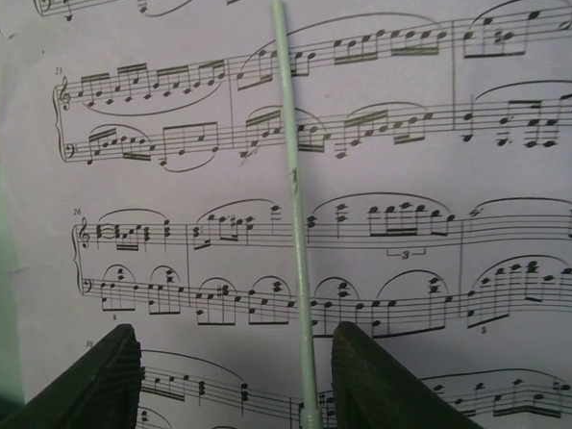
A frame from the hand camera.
what's the forward distance to the white page from the fingertips along the gripper's axis
In mm, please.
24
what sideways move puts the gripper in line with the white page? In mm, please.
right 49
Vertically, in the gripper's view, how far is the white page from the jaws' center line? In mm, please.
up 59
